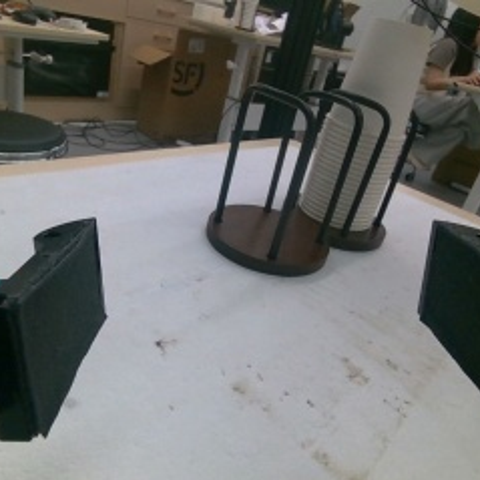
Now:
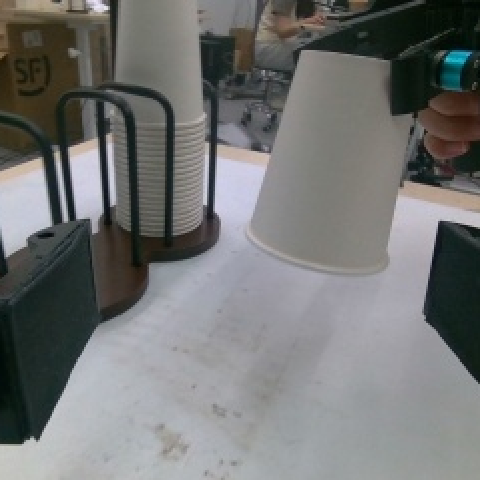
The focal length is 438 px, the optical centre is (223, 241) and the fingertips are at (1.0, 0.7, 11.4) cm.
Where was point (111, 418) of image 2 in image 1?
[307, 342]
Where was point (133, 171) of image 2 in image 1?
[346, 166]
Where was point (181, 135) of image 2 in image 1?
[389, 147]
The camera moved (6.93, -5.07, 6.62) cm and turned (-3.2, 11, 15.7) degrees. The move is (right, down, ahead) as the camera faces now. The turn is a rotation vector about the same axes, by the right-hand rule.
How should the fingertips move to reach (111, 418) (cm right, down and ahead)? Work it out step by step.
Match in image 1: (307, 342)
Lens distortion: small
Without the rotation = (307, 342) rotated by (3.2, -11, -15.7) degrees = (242, 300)
Disparity in x = 242 − 111 = 131 px
Pixels from centre = 242 − 223 = 19 px
Depth = (focal length × move right − pixels from centre × move ahead) / disparity = (438 × 6.93 − 19 × 6.62) / 131 = (3035.34 − 125.78) / 131 = 2909.56 / 131 = 22.2 cm
Right of the camera = (x − centre x) × depth / focal length = (111 − 223) × 22.2 / 438 = -5.7 cm
Down from the camera = (y − centre y) × depth / focal length = (418 − 241) × 22.2 / 438 = 9.0 cm
From the fingertips = (right, down, depth) − fingertips = (-5.7, 9.0, 22.2) − (1.0, 0.7, 11.4) = (-6.7, 8.3, 10.8) cm
Would the fingertips close on that exact spot? no
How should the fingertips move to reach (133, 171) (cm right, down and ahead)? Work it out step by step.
Match in image 1: (346, 166)
Lens distortion: small
Without the rotation = (346, 166) rotated by (3.2, -11, -15.7) degrees = (233, 125)
Disparity in x = 233 − 133 = 100 px
Pixels from centre = 233 − 223 = 10 px
Depth = (focal length × move right − pixels from centre × move ahead) / disparity = (438 × 6.93 − 10 × 6.62) / 100 = (3035.34 − 66.2) / 100 = 2969.14 / 100 = 29.7 cm
Right of the camera = (x − centre x) × depth / focal length = (133 − 223) × 29.7 / 438 = -6.1 cm
Down from the camera = (y − centre y) × depth / focal length = (171 − 241) × 29.7 / 438 = -4.7 cm
From the fingertips = (right, down, depth) − fingertips = (-6.1, -4.7, 29.7) − (1.0, 0.7, 11.4) = (-7.1, -5.4, 18.3) cm
Would the fingertips close on that exact spot? no
